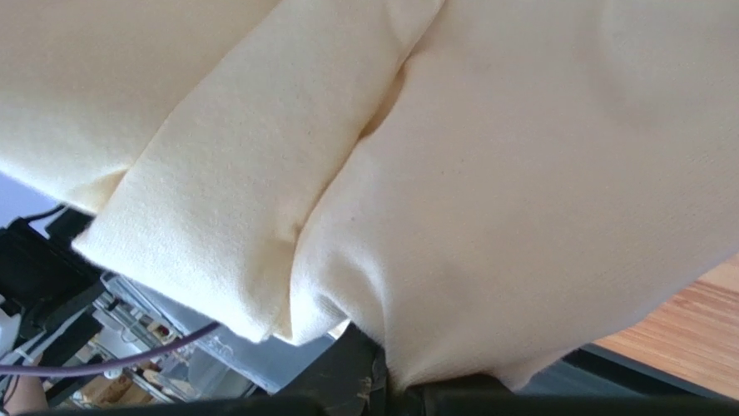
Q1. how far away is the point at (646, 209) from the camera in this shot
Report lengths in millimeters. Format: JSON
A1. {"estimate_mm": 95}

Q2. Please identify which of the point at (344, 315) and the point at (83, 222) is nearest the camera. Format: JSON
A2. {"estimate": "point at (344, 315)"}

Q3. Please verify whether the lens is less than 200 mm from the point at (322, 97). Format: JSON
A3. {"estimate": true}

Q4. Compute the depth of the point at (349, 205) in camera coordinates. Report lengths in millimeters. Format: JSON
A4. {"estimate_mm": 110}

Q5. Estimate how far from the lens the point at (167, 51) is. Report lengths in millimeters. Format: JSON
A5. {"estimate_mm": 125}

